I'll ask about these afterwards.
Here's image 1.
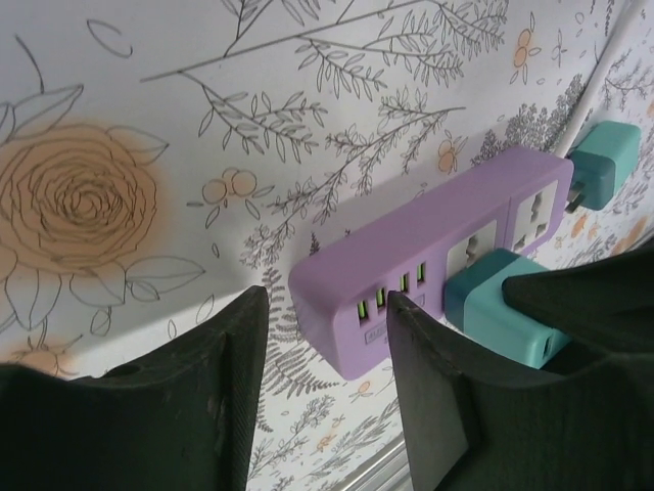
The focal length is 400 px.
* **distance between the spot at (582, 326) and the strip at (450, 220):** 6.5cm
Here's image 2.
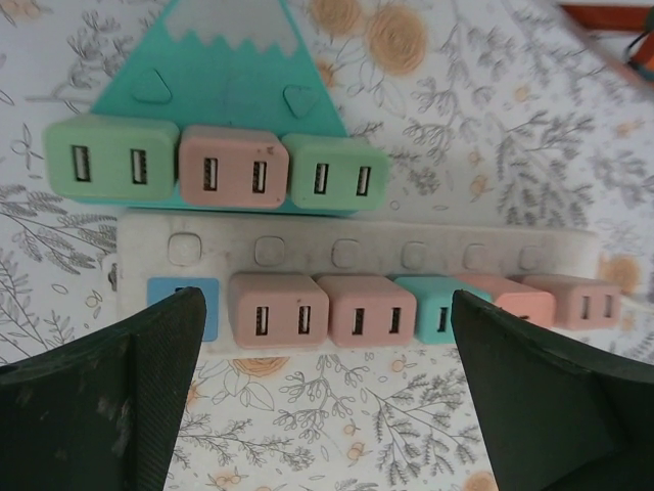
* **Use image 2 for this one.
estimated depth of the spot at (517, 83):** 26.7cm
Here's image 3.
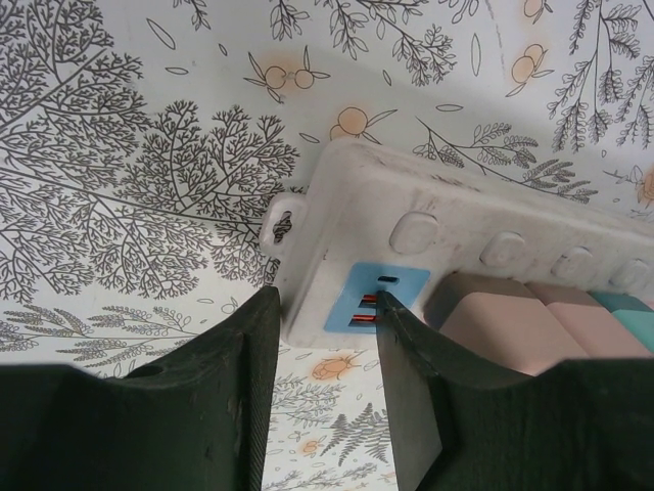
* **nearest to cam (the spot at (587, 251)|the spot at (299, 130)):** The spot at (299, 130)
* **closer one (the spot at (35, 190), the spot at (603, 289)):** The spot at (35, 190)
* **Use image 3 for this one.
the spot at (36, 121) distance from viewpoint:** 11.3cm
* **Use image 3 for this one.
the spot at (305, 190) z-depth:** 15.0cm
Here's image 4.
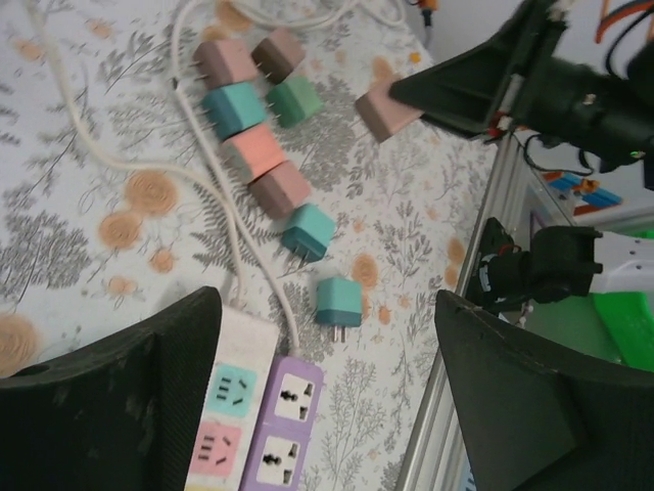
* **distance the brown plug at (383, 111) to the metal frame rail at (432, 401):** 34.5cm
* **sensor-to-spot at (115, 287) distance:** 29.9cm
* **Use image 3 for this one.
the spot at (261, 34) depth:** 11.5cm
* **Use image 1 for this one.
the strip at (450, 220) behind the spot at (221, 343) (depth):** 8.5cm
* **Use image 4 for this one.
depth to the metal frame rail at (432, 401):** 48.2cm
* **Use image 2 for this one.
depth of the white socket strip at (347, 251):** 21.9cm
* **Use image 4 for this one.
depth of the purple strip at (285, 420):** 32.9cm
